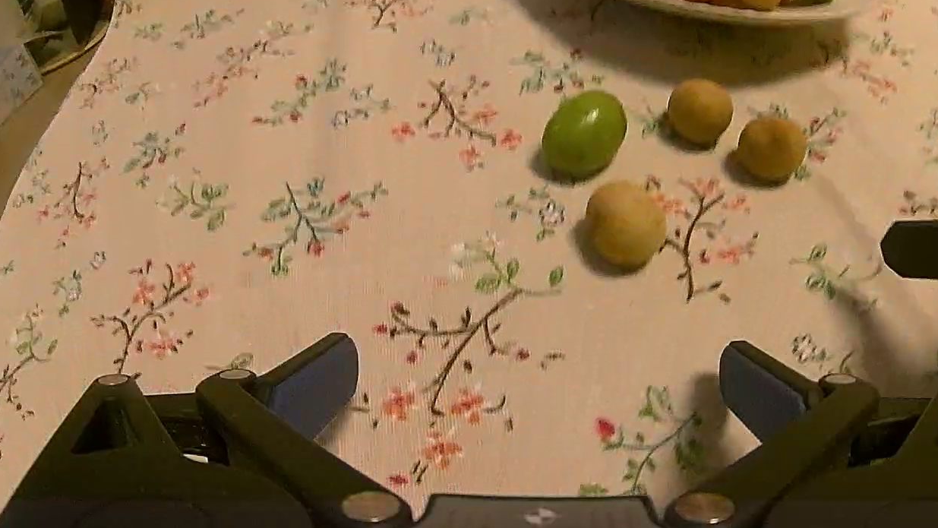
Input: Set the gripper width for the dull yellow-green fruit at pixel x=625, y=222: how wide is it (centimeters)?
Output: approximately 2.8 centimeters
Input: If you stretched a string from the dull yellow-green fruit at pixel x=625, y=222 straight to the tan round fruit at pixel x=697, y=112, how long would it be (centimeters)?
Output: approximately 6.8 centimeters
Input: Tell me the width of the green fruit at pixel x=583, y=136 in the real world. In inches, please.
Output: approximately 1.1 inches
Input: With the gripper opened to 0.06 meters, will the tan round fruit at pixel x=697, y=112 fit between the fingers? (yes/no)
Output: yes
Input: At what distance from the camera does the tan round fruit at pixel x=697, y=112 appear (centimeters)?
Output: approximately 21.6 centimeters
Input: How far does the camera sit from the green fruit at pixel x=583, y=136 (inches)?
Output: approximately 8.0 inches
